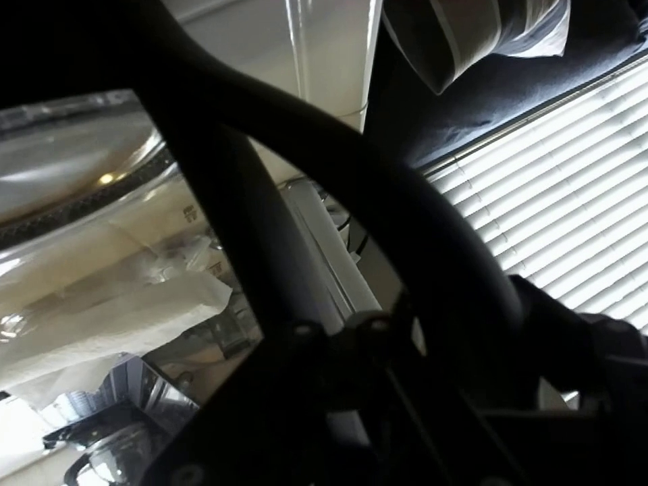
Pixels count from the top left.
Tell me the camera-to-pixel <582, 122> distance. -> 1.36 meters.
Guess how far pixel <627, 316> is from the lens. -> 1.26 meters.
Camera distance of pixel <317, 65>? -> 0.32 meters.
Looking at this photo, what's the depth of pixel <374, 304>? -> 0.47 meters.
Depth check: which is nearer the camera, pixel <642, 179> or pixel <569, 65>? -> Pixel <569, 65>.
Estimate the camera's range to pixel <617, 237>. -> 1.30 meters.
